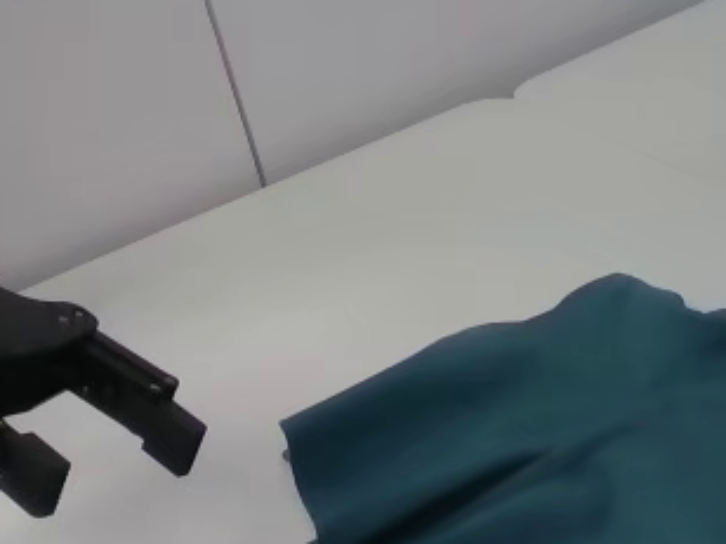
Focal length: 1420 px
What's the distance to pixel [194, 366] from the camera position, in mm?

724 millimetres.

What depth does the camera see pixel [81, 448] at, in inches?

26.8 inches.

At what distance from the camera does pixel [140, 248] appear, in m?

0.880 metres.

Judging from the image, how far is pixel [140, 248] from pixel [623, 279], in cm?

32.8 centimetres.

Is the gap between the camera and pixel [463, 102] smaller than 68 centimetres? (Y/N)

N.

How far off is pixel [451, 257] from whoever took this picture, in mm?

755 millimetres.

